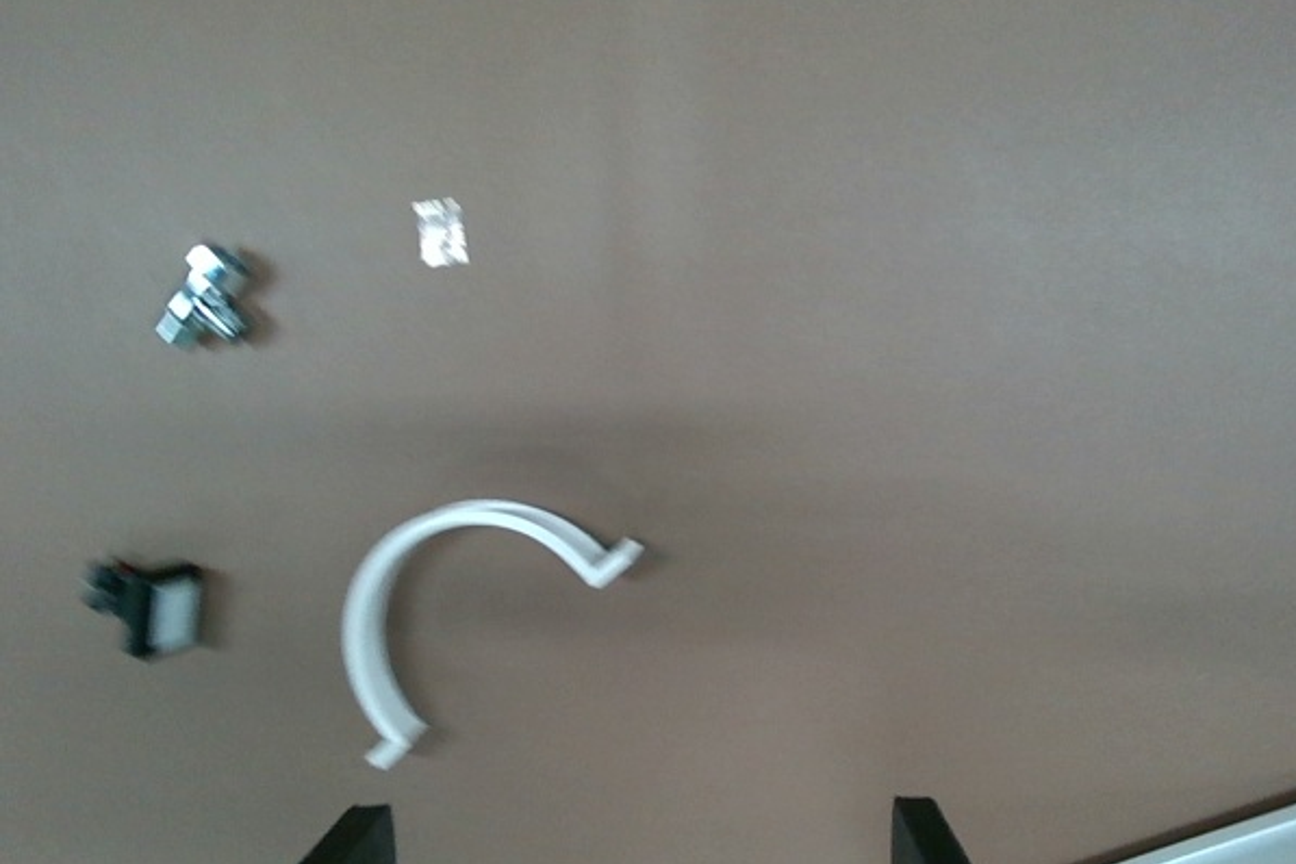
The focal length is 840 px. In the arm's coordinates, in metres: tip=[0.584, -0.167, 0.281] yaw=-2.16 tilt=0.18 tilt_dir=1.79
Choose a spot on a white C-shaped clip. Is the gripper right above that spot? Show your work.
White C-shaped clip: pixel (374, 602)
Going straight down, the gripper lands at: (748, 501)
Gap right in the image ≈ -0.208 m
Gap up in the image ≈ -0.056 m
Image right, in the arm's axes = (cos(yaw), sin(yaw)) = (cos(-2.16), sin(-2.16)) = (-0.556, -0.831)
Image up, in the arm's axes = (-sin(yaw), cos(yaw)) = (0.831, -0.556)
Move = gap right × image right + gap up × image up = -0.208 × (-0.556, -0.831) + (-0.056) × (0.831, -0.556) = (0.069, 0.204) m
New position = tip + move = (0.584, -0.167) + (0.069, 0.204) = (0.653, 0.037) m
Distance to move = √(0.069² + 0.204²) = 0.215 m
Lined up (within 0.02 m)? 0.215 ≥ 0.02, so no
